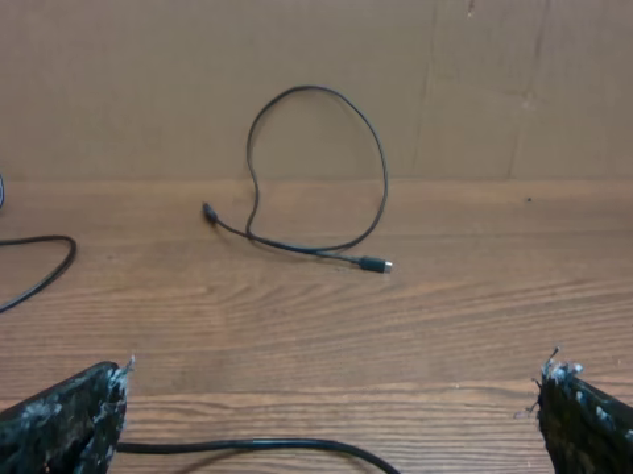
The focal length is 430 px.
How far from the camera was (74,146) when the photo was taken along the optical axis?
59.7 cm

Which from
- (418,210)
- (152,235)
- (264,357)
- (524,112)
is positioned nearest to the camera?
(264,357)

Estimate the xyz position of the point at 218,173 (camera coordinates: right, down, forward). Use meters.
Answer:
(-0.139, -0.091, 0.620)

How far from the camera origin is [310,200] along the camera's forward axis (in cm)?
56.2

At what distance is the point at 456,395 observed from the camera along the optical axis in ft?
0.968

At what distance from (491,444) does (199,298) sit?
0.856ft

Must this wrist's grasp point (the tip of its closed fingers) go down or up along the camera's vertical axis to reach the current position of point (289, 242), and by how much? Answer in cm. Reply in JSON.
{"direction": "up", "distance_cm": 2.7}

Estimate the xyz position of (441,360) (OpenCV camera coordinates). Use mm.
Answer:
(96, 94, 323)

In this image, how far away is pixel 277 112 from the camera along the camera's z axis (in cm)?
58.1

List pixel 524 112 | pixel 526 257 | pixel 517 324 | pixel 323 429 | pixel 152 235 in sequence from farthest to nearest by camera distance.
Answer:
pixel 524 112, pixel 152 235, pixel 526 257, pixel 517 324, pixel 323 429

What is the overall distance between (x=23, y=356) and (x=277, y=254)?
0.228 m

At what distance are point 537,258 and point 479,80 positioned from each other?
0.262 m

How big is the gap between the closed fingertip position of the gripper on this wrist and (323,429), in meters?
0.200

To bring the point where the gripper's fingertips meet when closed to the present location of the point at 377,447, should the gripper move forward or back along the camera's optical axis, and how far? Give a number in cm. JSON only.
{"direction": "forward", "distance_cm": 16.8}

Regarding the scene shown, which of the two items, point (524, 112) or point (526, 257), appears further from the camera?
point (524, 112)

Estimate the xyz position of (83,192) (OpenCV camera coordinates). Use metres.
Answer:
(-0.307, -0.058, 0.582)

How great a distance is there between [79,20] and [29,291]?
33.6 cm

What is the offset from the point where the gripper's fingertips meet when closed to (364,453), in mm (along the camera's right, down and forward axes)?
(25, 96, 159)

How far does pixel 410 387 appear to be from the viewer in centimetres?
30.1

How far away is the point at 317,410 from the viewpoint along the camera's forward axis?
0.941 feet

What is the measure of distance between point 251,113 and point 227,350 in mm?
353

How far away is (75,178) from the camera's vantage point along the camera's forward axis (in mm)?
620

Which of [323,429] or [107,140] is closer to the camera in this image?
[323,429]

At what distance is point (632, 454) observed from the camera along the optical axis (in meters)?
0.065

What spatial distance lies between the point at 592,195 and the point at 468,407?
44.1 cm

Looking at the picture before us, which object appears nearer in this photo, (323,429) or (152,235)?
(323,429)

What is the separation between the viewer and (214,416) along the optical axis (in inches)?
11.20
